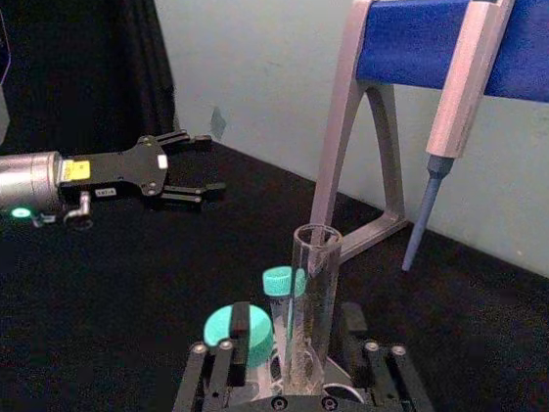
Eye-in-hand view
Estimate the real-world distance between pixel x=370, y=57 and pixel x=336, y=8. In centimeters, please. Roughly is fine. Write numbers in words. twenty centimetres
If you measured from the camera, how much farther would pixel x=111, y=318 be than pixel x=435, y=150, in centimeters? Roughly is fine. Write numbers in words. eleven centimetres
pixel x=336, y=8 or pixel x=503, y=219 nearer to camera pixel x=503, y=219
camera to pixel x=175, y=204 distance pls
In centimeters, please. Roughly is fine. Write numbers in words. thirty-six centimetres
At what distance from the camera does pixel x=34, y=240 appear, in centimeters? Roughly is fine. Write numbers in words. fifty-three centimetres
